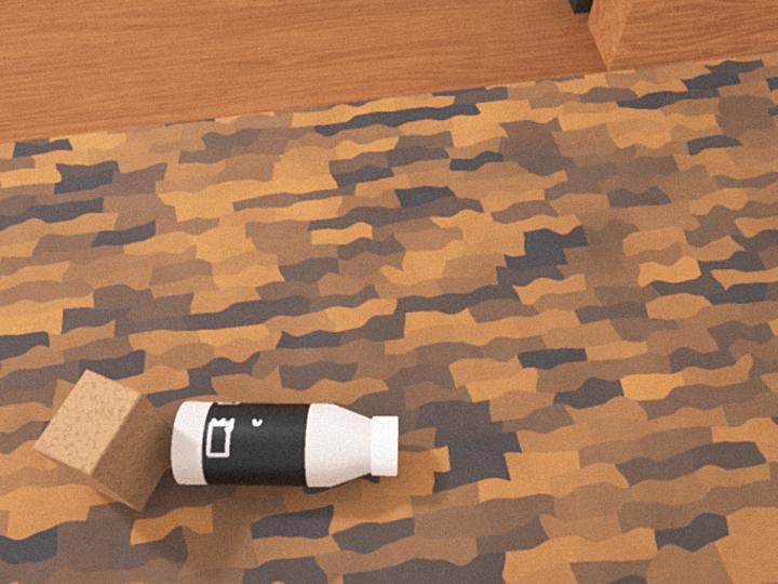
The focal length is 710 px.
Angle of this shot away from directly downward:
30 deg
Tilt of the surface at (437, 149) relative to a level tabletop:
0 deg
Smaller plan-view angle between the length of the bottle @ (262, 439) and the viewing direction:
88 deg
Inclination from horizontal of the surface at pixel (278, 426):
7 deg
